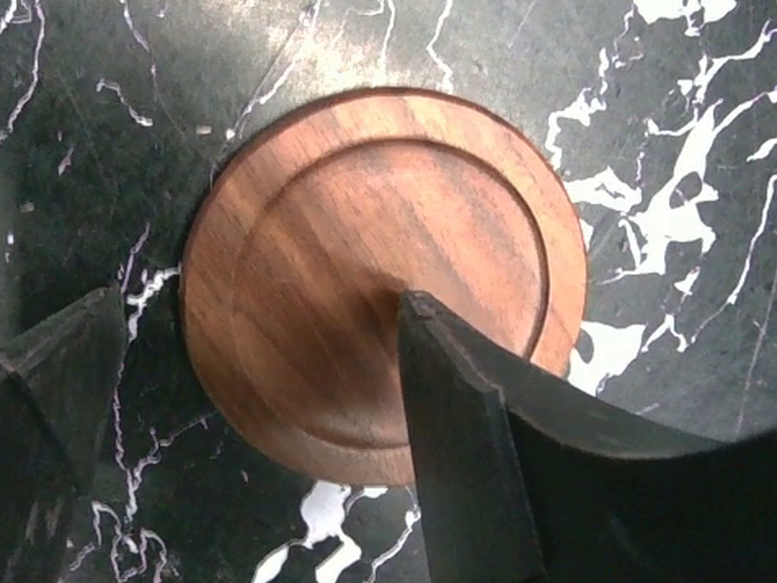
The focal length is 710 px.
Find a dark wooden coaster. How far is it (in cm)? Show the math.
Location: (389, 195)
Edges: (211, 397), (543, 158)
Size in the image = sqrt((543 - 211)^2 + (397 - 158)^2) = 409 px
Physical size ≈ 8.9 cm
Distance from the camera = focal length * physical size / size in the image = 710 * 8.9 / 409 = 15.4 cm
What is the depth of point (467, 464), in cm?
9.1
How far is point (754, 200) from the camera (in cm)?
16.6
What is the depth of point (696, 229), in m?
0.165
